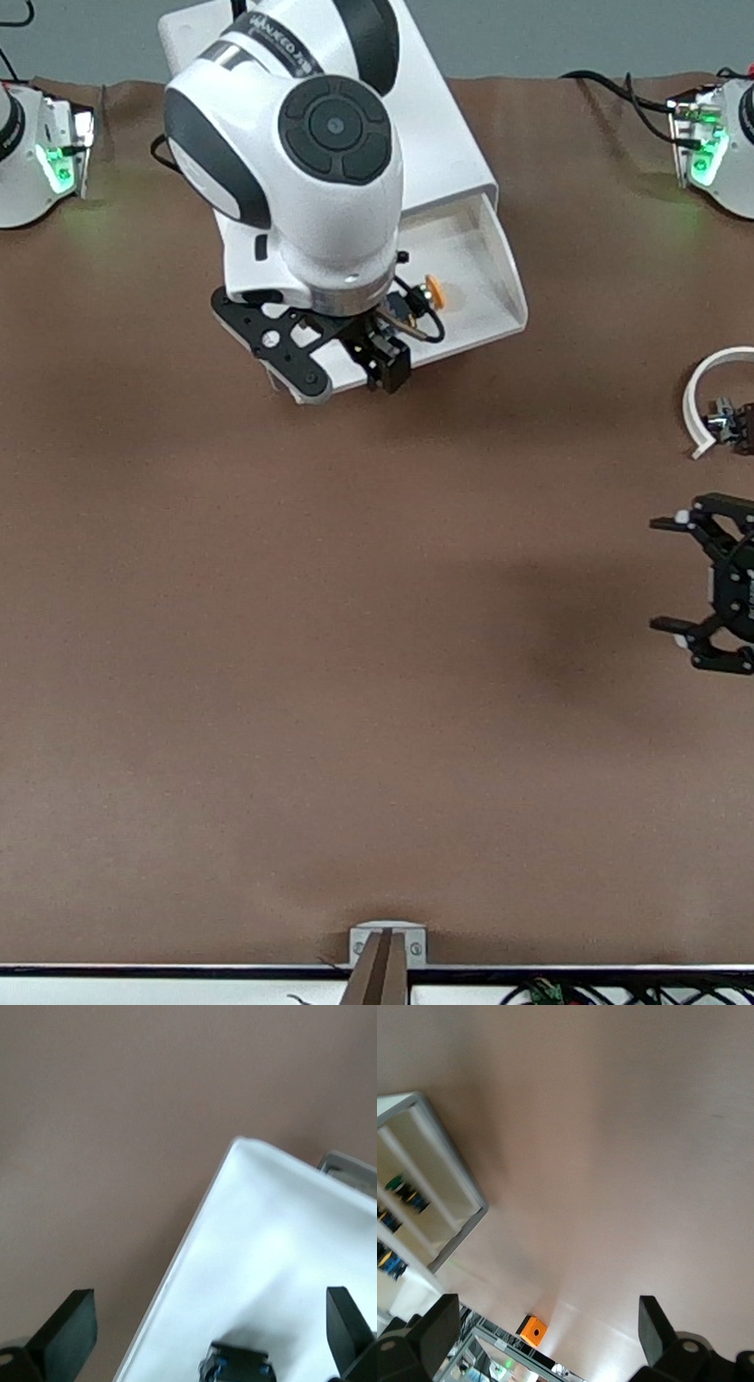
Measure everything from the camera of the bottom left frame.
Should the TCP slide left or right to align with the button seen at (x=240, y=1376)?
Easy: right.
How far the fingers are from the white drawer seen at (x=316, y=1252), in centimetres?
7 centimetres from the fingertips.
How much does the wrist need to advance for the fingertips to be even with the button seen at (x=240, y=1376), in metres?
Looks like 0.03 metres.
